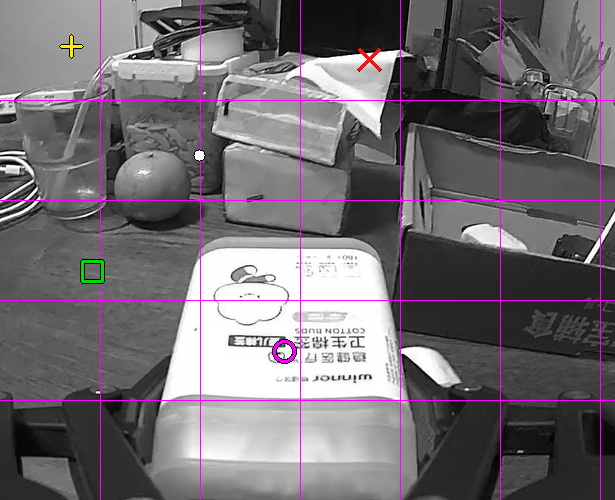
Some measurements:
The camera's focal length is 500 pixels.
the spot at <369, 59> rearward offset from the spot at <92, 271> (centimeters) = 5
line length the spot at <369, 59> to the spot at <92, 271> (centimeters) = 28
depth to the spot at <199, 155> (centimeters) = 45
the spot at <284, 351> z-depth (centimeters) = 11
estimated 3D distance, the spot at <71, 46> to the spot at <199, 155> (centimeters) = 271
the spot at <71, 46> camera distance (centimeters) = 255
